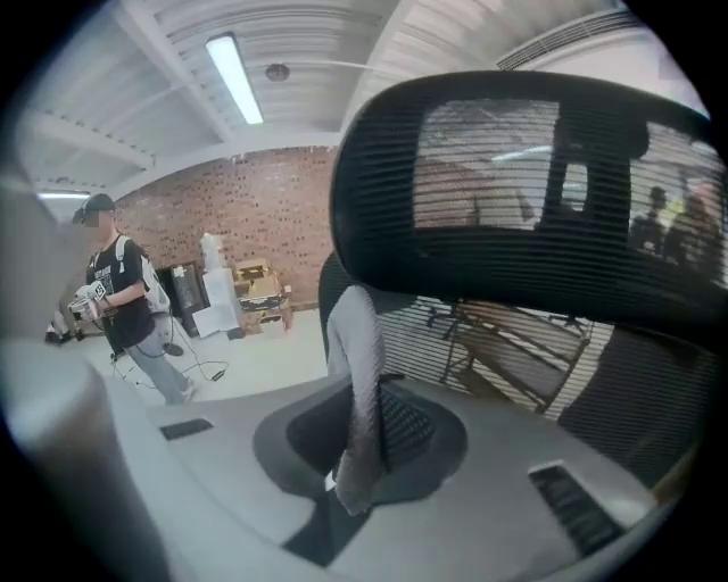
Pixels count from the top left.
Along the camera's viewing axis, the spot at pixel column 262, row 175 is 68.7 inches out.
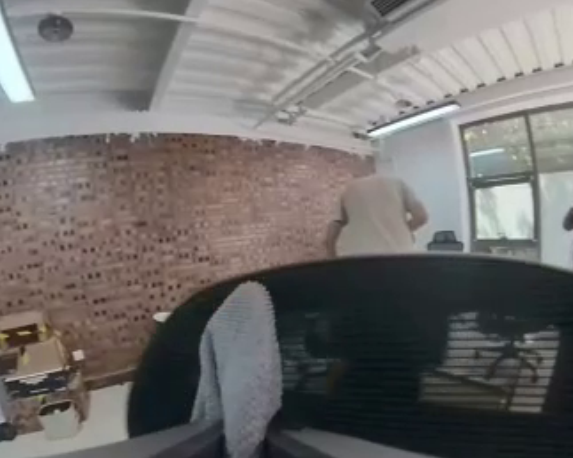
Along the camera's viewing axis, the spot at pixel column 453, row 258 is 5.1 inches out.
